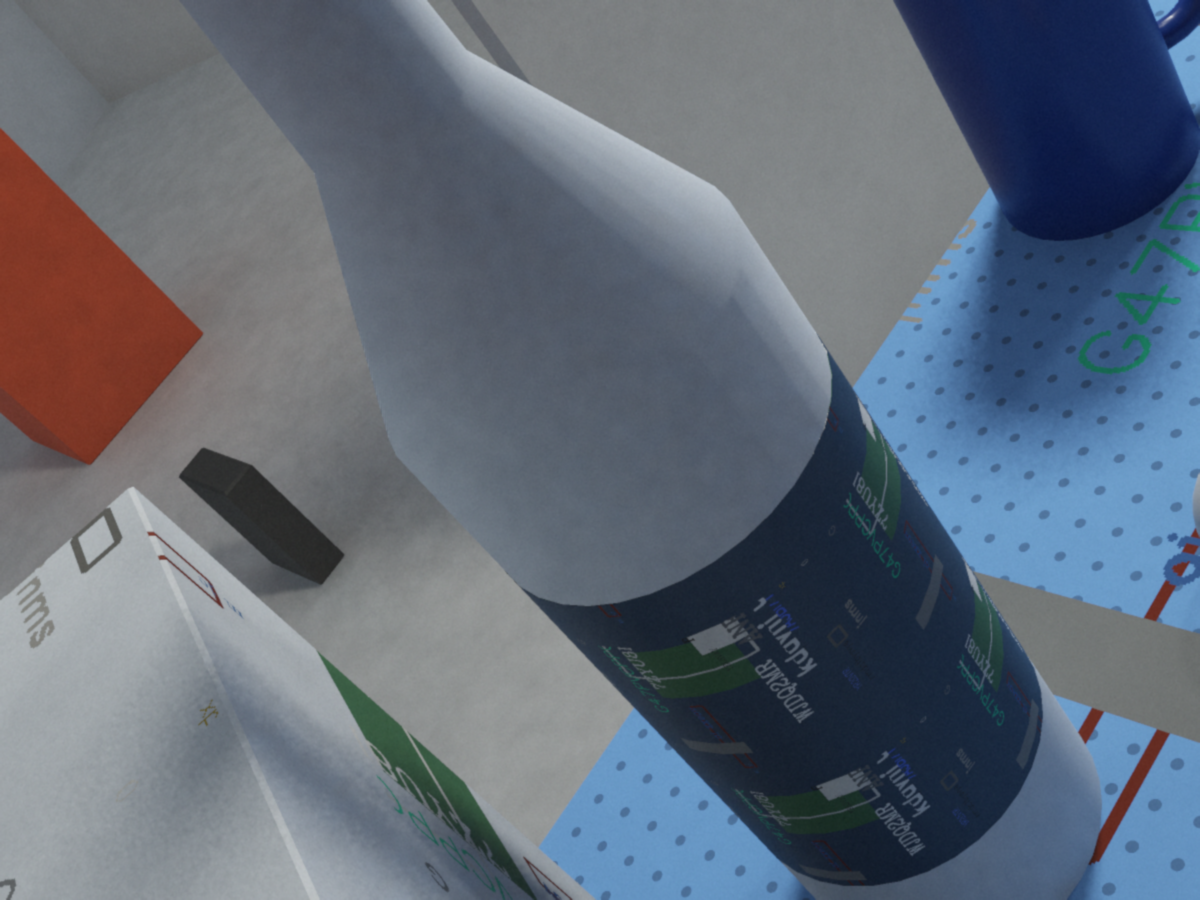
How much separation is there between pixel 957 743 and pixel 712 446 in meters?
0.10

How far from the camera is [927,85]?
6.257 ft

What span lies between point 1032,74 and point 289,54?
11.55 inches

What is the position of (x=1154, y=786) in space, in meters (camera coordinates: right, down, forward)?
(0.130, 0.079, 0.384)

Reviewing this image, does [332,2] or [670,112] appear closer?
[332,2]

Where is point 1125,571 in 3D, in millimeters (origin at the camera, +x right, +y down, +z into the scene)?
(138, 32, 427)

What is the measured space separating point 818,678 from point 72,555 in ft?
0.45

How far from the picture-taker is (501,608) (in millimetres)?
2055

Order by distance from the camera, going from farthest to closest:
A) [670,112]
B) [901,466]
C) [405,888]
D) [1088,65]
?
1. [670,112]
2. [1088,65]
3. [901,466]
4. [405,888]

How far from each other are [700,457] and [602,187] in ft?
0.16

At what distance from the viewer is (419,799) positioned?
294 millimetres

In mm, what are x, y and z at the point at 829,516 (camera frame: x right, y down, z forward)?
(42, 12, 298)

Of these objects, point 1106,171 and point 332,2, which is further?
point 1106,171

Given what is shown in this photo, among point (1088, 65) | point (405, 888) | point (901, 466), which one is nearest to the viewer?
point (405, 888)

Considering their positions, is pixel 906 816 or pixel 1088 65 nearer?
pixel 906 816

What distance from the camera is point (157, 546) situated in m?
0.27

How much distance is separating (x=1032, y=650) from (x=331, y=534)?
200.5 centimetres

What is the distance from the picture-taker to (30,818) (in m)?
0.24

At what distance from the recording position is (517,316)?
0.26m

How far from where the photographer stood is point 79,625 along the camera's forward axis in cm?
26.6

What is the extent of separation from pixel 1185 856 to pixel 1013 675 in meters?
0.06

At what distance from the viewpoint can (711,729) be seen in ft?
1.06

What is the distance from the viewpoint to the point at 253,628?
284 millimetres
